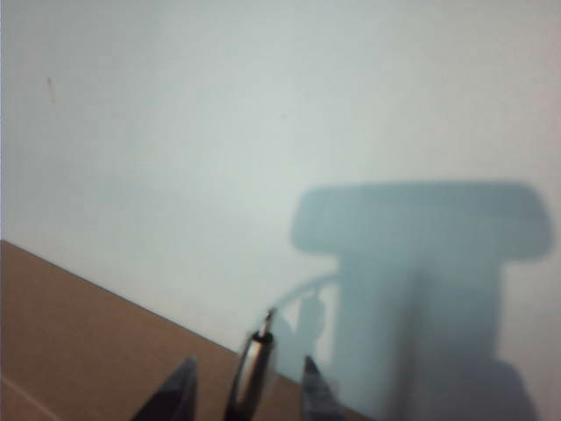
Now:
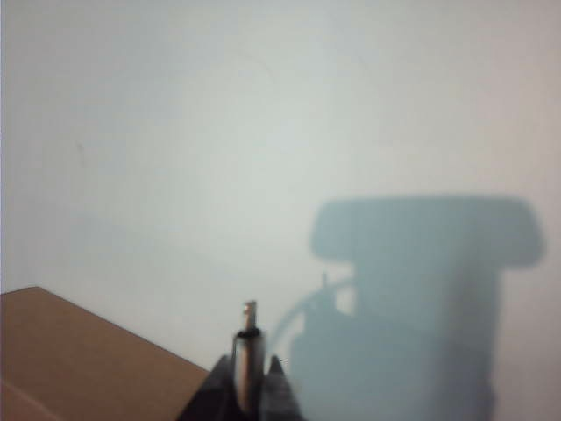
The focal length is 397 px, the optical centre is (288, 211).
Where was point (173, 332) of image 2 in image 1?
[151, 292]
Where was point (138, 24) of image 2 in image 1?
out of view
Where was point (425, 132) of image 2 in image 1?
[442, 43]
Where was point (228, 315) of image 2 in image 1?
[212, 271]
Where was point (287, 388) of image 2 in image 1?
on the gripper
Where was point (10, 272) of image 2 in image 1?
out of view
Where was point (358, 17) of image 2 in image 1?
out of view
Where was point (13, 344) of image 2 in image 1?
out of view
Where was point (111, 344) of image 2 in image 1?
[82, 304]
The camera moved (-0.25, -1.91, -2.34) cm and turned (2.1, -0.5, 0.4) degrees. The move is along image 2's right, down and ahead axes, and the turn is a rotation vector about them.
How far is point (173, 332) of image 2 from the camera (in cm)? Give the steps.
Same point in image 1: (151, 292)
Lens distortion: small
Corrected for the turn = (151, 292) rotated by (-2.1, 0.5, -0.4) degrees = (154, 308)
Disparity in y = 308 - 332 = -24 px
Pixels from centre = 308 - 211 = 97 px
Depth = (focal length * move down - pixels from centre * move ahead) / disparity = (397 * (-1.91) - 97 * (-2.34)) / (-24) = (-758.27 - (-226.98)) / (-24) = -531.29 / (-24) = 22.1 cm
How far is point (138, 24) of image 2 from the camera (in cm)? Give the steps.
Same point in image 1: out of view, so can't triangulate
Depth by eye: about 21.2 cm
